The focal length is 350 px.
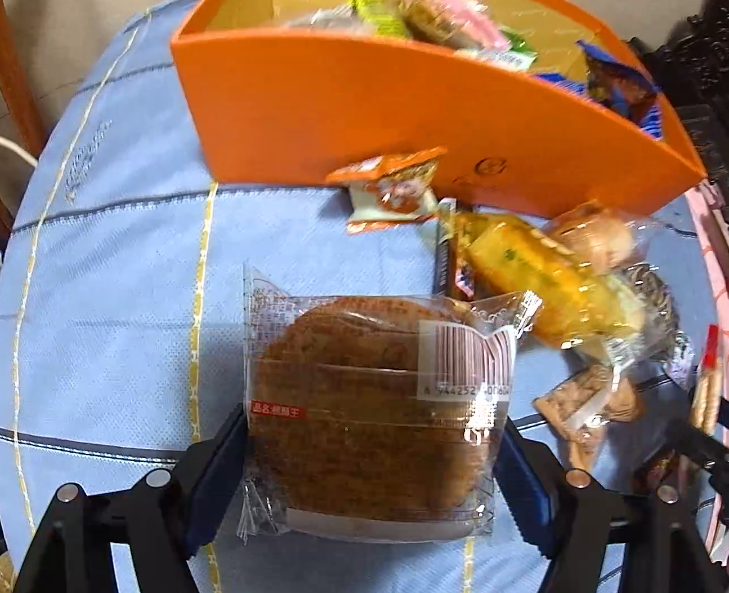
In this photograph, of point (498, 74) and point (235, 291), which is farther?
point (235, 291)

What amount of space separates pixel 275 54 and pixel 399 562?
10.44 inches

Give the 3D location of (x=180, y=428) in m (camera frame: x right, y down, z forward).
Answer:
(-0.098, 0.068, 0.156)

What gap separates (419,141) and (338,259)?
8.4 cm

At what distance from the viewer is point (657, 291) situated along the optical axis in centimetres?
20.2

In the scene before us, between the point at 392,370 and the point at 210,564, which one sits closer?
the point at 392,370

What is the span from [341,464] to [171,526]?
2.00 inches

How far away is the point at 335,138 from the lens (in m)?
0.186

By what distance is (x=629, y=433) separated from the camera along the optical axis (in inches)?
7.47

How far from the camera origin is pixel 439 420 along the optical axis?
89mm

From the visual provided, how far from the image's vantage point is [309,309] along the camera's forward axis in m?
0.103

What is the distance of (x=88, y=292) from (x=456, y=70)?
9.51 inches

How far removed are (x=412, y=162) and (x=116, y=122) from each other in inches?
9.64

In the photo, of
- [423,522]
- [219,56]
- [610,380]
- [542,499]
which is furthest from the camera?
[610,380]

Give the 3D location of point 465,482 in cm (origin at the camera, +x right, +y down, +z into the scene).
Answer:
(2.9, 5.3, 8.7)

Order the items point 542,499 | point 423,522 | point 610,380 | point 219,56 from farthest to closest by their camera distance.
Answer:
1. point 610,380
2. point 219,56
3. point 423,522
4. point 542,499

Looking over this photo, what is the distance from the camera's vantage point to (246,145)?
0.187 meters

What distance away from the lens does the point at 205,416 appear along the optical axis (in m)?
0.161

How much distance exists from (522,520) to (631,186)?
257 mm

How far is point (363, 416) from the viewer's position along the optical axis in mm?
92

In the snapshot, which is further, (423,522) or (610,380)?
(610,380)

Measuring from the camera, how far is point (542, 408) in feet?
0.597

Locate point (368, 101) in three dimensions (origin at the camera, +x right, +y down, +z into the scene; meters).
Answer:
(0.002, -0.102, 0.162)
